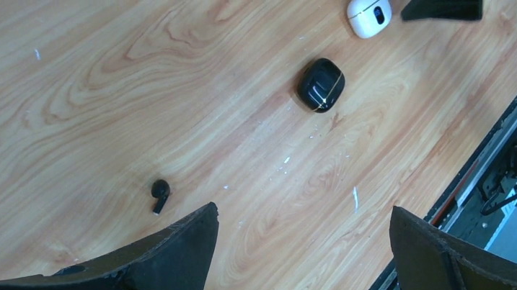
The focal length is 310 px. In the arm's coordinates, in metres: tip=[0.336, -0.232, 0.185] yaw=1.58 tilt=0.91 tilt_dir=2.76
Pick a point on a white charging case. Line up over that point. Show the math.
White charging case: pixel (367, 14)
Going straight down, the gripper lands at: (224, 180)
Error right in the image ≈ 0.147 m
Error up in the image ≈ 0.178 m
Image right, in the arm's axes = (cos(yaw), sin(yaw)) = (cos(1.58), sin(1.58)) = (-0.009, 1.000)
Image up, in the arm's axes = (-sin(yaw), cos(yaw)) = (-1.000, -0.009)
Move = error right · image right + error up · image up = 0.147 · (-0.009, 1.000) + 0.178 · (-1.000, -0.009) = (-0.179, 0.145) m
Target = tip + move = (0.336, -0.232) + (-0.179, 0.145) = (0.157, -0.087) m
Distance to move = √((-0.179)² + 0.145²) = 0.230 m
Lined up before the move (within 0.02 m)? 0.230 ≥ 0.02, so no
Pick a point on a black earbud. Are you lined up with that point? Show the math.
Black earbud: pixel (161, 190)
Going straight down, the gripper lands at: (224, 180)
Error right in the image ≈ -0.056 m
Error up in the image ≈ -0.006 m
Image right, in the arm's axes = (cos(yaw), sin(yaw)) = (cos(1.58), sin(1.58)) = (-0.009, 1.000)
Image up, in the arm's axes = (-sin(yaw), cos(yaw)) = (-1.000, -0.009)
Move = error right · image right + error up · image up = -0.056 · (-0.009, 1.000) + (-0.006) · (-1.000, -0.009) = (0.007, -0.056) m
Target = tip + move = (0.336, -0.232) + (0.007, -0.056) = (0.343, -0.288) m
Distance to move = √(0.007² + (-0.056)²) = 0.056 m
Lined up (within 0.02 m)? 0.056 ≥ 0.02, so no
